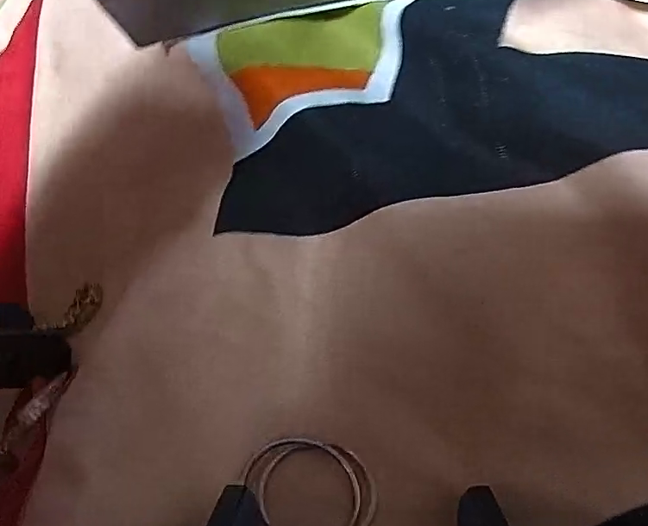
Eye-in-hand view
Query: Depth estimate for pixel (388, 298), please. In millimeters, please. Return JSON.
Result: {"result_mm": 132}
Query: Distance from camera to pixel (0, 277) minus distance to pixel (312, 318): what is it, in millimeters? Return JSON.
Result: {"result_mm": 52}
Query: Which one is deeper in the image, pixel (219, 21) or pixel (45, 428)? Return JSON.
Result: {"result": "pixel (219, 21)"}
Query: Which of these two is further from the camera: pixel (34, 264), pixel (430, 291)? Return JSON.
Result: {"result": "pixel (34, 264)"}
